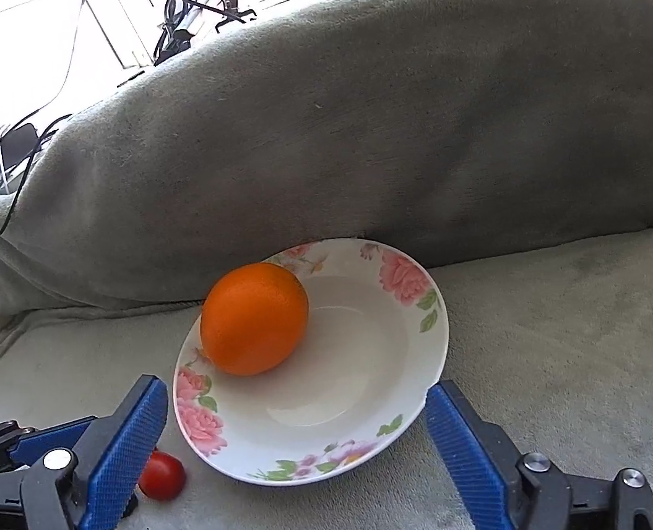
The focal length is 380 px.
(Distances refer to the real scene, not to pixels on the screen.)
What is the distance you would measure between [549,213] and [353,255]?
0.144 metres

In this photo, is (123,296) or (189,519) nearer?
(189,519)

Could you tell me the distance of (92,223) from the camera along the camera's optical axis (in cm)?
25.6

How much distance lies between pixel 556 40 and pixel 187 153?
0.227 meters

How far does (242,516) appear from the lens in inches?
7.14

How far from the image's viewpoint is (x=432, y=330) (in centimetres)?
20.4

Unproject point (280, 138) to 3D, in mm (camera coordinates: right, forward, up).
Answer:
(-26, 218, 76)

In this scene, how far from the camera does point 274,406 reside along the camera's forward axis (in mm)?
226

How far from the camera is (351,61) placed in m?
0.180

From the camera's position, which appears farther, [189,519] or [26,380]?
[26,380]

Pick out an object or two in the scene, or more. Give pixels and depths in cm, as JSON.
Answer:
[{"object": "grey sofa cushion", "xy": [570, 386], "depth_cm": 17.4}, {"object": "flowered plate", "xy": [421, 373], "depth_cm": 18.9}]

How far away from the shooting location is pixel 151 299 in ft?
1.117

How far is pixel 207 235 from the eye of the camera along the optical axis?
274mm

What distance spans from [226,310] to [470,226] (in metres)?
0.171

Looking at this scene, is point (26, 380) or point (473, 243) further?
point (26, 380)

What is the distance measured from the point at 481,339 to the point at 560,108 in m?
0.146

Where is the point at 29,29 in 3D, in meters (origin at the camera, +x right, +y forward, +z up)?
(-0.658, 0.542, 0.559)

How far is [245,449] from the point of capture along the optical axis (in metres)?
0.193
